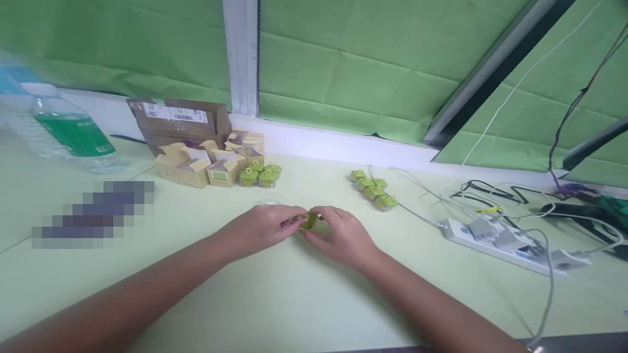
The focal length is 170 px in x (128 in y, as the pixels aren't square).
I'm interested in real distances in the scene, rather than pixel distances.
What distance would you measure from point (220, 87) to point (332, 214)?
0.67 m

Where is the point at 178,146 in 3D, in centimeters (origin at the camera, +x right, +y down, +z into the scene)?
(-29.5, -8.5, 36.3)

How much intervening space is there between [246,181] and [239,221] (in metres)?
0.22

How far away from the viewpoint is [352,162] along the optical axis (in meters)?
0.68

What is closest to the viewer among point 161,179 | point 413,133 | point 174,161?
point 174,161

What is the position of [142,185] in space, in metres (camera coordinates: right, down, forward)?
(-0.376, 0.026, 0.369)

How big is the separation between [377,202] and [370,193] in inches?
1.73

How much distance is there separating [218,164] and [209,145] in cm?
6.6

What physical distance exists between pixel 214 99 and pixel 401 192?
0.78 metres

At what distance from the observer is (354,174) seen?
0.56 metres

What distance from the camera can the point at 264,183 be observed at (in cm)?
44.4

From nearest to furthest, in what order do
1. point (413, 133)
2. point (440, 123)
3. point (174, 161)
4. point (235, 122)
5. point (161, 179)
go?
point (174, 161) < point (161, 179) < point (235, 122) < point (440, 123) < point (413, 133)

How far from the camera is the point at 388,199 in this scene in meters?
0.44

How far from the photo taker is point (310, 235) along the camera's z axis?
289 mm

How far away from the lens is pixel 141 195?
1.219 ft

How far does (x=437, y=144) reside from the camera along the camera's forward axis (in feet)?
2.40

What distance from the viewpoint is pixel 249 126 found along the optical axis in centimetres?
60.6

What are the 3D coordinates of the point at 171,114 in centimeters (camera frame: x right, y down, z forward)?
(-33.6, -19.4, 39.3)

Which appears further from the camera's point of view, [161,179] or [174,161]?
[161,179]

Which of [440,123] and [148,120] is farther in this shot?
[440,123]

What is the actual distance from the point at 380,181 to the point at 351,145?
0.776 ft

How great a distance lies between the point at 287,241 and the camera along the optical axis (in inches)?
12.56

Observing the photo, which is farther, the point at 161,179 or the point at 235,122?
the point at 235,122
